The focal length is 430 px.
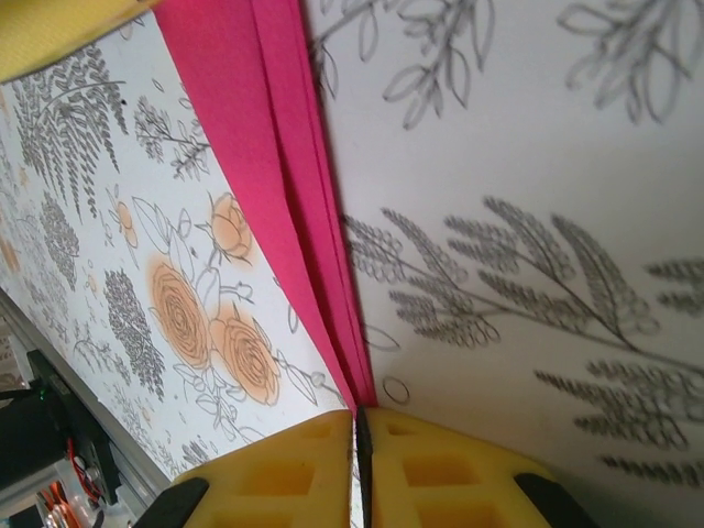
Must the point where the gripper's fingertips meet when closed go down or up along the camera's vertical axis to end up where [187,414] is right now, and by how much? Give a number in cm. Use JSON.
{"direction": "down", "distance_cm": 2.6}

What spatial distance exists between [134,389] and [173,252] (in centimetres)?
12.2

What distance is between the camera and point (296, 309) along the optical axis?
9.5 centimetres

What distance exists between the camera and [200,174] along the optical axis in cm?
11.1

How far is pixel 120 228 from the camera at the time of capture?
16.5 cm

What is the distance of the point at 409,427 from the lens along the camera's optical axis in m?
0.079

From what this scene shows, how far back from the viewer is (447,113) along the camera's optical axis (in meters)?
0.060

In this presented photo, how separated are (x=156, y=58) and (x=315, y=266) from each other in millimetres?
73

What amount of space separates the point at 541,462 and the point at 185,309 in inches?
4.61

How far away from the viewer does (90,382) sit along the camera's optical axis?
0.972 feet

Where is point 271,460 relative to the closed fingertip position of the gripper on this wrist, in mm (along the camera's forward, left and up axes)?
(-24, 15, 4)

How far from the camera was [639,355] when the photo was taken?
2.06 inches

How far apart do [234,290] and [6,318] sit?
634 millimetres

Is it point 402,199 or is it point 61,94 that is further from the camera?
point 61,94

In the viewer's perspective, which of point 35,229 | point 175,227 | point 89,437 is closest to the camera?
point 175,227

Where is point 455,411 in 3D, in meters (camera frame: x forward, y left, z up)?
(0.075, -0.018, -0.026)

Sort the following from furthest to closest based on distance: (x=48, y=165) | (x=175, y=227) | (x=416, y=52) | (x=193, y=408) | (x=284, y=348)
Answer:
(x=48, y=165) → (x=193, y=408) → (x=175, y=227) → (x=284, y=348) → (x=416, y=52)

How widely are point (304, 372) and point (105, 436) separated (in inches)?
11.49

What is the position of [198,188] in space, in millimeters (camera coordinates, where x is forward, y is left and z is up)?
(114, 42, 20)

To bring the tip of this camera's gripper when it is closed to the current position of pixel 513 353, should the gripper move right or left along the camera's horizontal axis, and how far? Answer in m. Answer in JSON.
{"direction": "right", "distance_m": 0.023}

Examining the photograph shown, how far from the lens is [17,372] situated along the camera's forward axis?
0.615 m

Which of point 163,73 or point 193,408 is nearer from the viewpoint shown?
point 163,73

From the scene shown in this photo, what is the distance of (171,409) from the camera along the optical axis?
18.8 centimetres

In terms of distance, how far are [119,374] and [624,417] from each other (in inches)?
9.68

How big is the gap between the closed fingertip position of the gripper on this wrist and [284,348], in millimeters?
28

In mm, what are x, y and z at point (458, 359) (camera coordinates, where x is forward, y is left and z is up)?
(72, -17, -16)

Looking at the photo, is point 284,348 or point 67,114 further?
point 67,114
